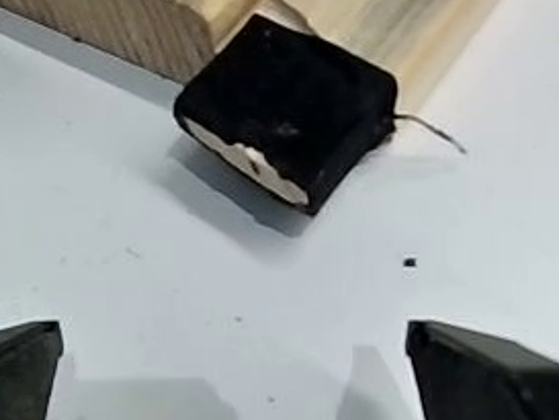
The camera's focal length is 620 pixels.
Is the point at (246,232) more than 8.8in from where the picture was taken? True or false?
false
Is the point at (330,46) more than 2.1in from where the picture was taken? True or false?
true
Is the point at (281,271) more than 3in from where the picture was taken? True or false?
true
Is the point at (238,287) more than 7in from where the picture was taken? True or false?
false
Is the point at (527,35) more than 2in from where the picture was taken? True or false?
true
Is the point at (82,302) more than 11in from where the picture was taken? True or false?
false
